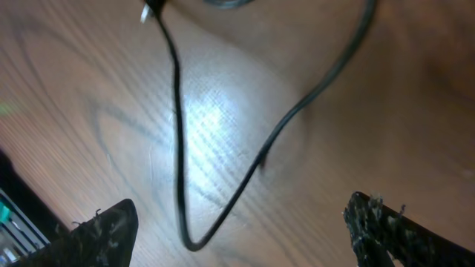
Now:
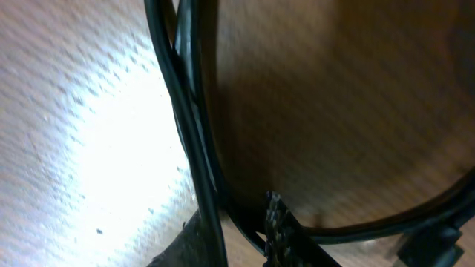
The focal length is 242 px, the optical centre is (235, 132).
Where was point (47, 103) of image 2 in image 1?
out of view
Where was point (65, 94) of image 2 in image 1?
out of view
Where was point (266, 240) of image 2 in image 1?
on the gripper
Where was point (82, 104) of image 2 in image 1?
out of view
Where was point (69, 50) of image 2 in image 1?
out of view
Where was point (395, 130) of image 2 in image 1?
out of view
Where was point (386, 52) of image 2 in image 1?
out of view
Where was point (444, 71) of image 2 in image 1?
out of view
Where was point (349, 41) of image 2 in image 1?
out of view
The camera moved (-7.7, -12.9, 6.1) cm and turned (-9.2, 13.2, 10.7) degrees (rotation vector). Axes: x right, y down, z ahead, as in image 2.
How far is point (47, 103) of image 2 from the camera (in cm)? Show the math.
Same point in image 1: out of view, so can't triangulate
Depth ~ 7.9 cm
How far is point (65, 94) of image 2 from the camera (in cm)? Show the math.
Same point in image 1: out of view, so can't triangulate
Depth ~ 7.7 cm
